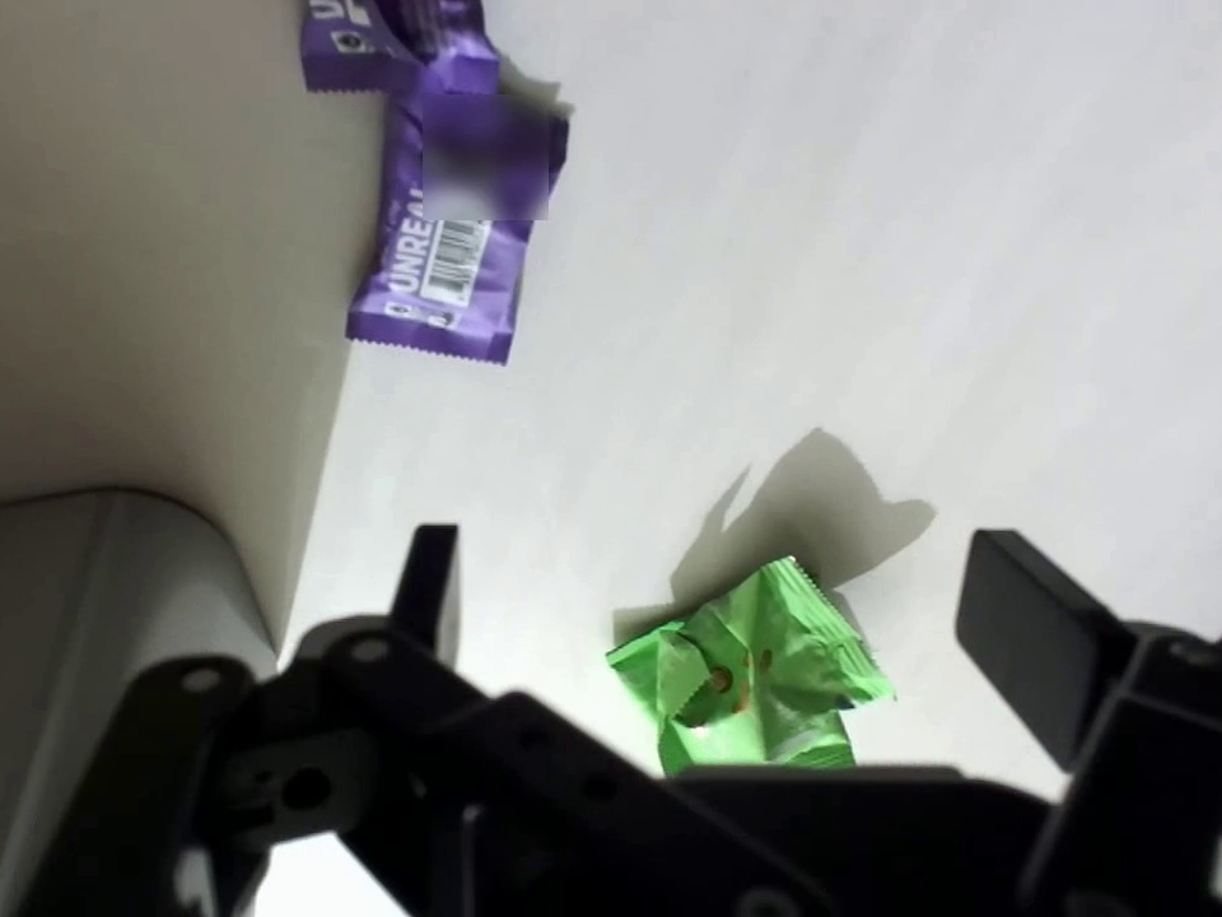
If the green sachet at 749,673 were spun around to face directly away from the purple sachet at 381,46, which side of the picture would it be facing, left or right?
right
If I exchange the positions of the green sachet at 749,673 and the purple sachet at 381,46, which way does the green sachet at 749,673 travel in this photo, right or left?
left
When painting this scene from back to front, would the purple sachet at 381,46 be painted before the green sachet at 749,673?
no
